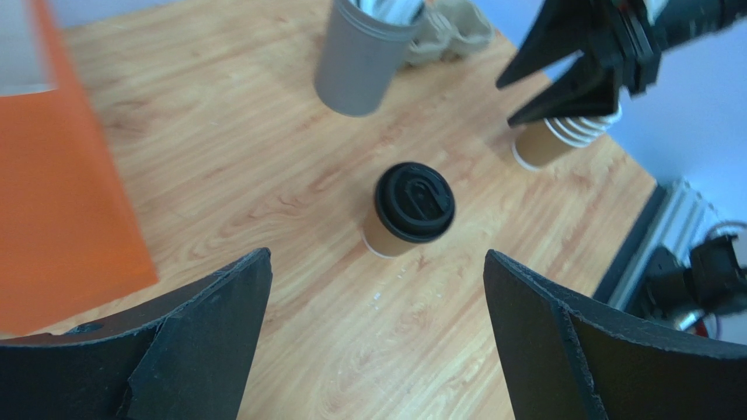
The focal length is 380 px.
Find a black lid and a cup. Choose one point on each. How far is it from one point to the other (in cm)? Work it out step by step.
Black lid: pixel (413, 197), depth ≈ 37.9 cm
Cup: pixel (366, 42), depth ≈ 43.2 cm
Offset in the image plane ≈ 18.6 cm
Depth offset = 43.2 - 37.9 = 5.3 cm
Straight-line distance = √(offset in the image plane² + depth offset²) = √(18.6² + 5.3²) = 19.3 cm
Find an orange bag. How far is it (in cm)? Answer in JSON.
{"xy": [76, 264], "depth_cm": 26.4}
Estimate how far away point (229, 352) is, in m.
0.107
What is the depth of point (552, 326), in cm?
9.0
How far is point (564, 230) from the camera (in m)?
0.578
